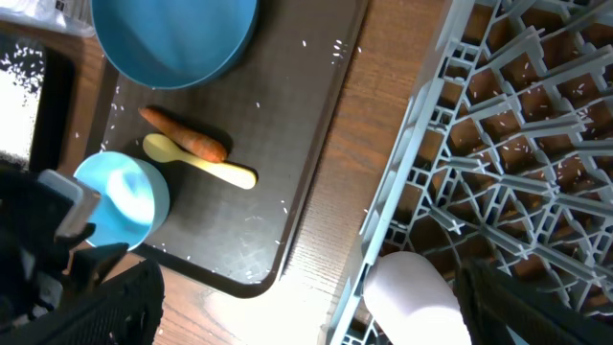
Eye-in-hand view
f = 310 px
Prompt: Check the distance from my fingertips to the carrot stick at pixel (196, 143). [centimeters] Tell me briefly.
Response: About 29.8cm.

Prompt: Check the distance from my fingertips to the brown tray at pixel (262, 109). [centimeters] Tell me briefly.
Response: About 29.6cm.

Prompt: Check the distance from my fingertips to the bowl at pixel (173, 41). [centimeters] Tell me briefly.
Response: About 37.8cm.

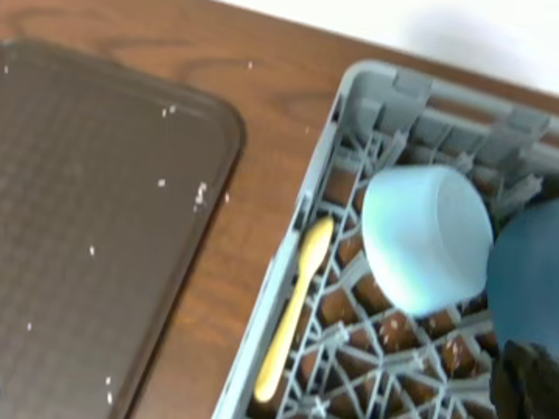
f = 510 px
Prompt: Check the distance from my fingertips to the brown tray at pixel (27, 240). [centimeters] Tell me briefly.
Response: About 41.7cm.

